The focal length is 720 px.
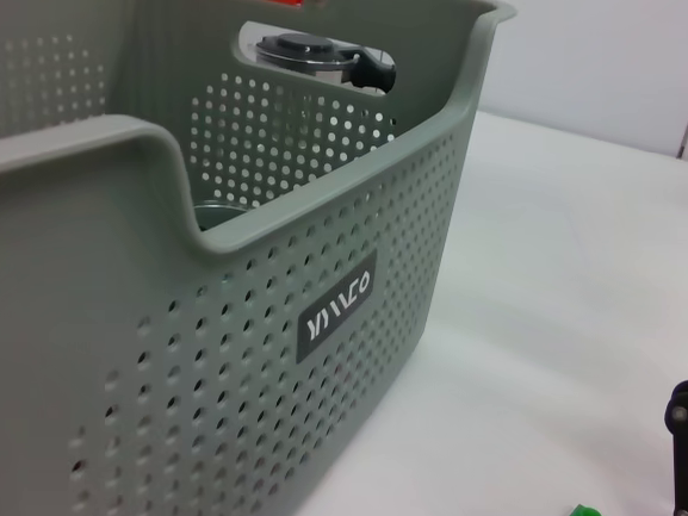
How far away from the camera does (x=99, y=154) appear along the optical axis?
13.5cm

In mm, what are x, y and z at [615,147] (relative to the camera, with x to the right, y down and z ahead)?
(303, -124, 825)

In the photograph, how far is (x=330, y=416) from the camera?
294 millimetres

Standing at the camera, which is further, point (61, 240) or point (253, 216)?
point (253, 216)

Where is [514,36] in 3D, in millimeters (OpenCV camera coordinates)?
(203, -265, 874)

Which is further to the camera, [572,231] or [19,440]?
[572,231]

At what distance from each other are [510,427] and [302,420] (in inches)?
5.78

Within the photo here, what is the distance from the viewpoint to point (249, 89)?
0.463m

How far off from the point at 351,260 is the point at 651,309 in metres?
0.316

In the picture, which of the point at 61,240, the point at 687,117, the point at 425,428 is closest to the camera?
the point at 61,240

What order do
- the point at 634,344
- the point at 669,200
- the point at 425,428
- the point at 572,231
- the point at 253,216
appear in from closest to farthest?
the point at 253,216, the point at 425,428, the point at 634,344, the point at 572,231, the point at 669,200

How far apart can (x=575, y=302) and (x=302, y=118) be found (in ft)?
0.723

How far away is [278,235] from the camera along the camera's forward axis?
0.209 m

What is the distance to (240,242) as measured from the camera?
18.0cm

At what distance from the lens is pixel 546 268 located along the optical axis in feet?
1.758

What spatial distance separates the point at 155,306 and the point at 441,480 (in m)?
0.204

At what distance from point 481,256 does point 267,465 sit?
0.324m

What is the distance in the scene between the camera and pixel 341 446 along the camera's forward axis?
0.322 m

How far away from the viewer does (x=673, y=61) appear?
0.803m

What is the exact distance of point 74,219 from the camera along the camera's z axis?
5.49 inches

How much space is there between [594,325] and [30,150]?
415 millimetres

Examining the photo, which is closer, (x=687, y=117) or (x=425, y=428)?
(x=425, y=428)

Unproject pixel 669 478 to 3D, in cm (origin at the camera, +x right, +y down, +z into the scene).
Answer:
(15.5, 10.5, 35.4)
